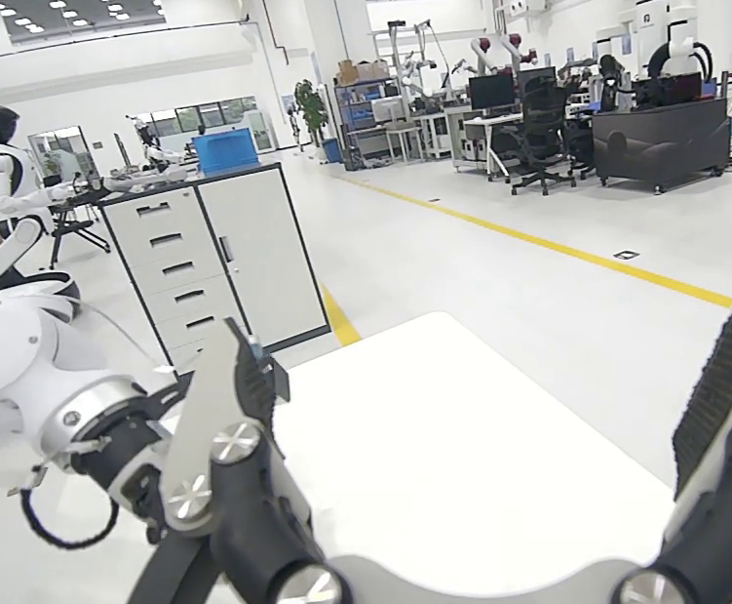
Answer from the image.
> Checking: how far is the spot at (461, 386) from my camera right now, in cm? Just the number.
64.0
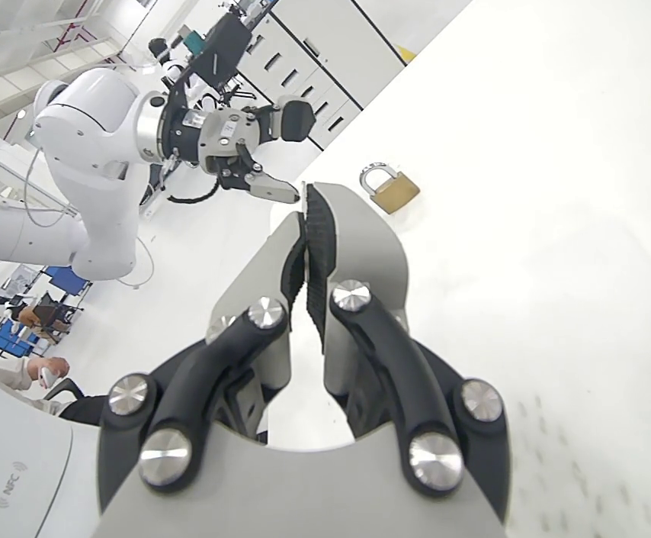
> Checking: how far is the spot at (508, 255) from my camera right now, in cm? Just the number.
28.7
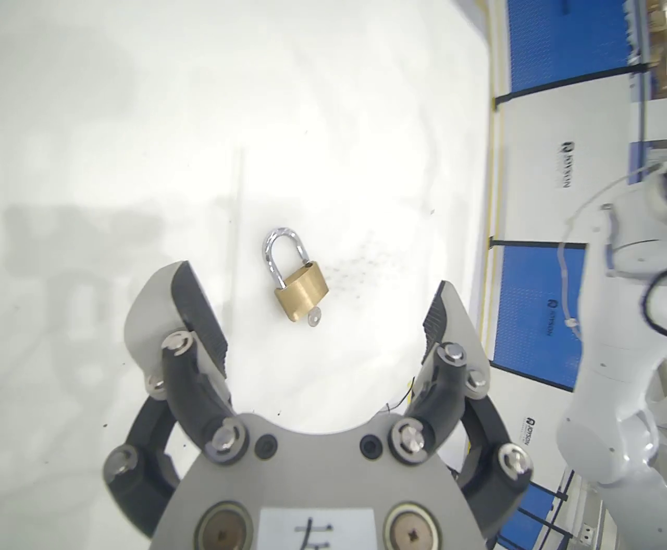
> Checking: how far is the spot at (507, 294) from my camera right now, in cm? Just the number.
288.4
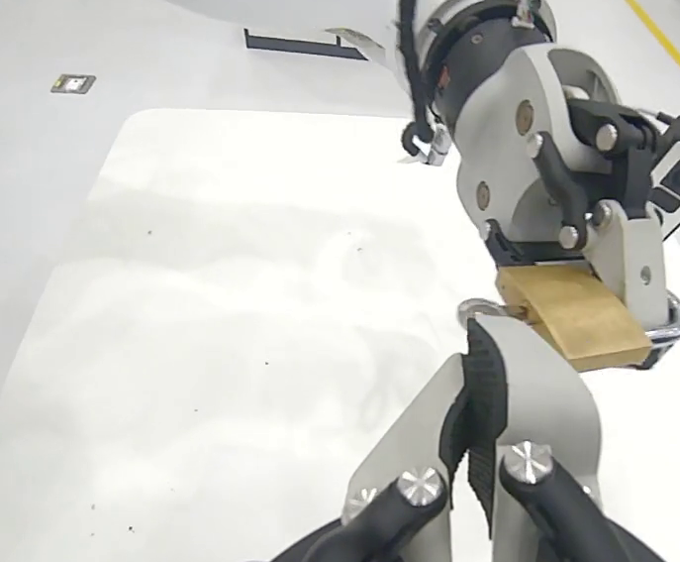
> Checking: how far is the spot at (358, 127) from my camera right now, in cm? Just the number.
60.7
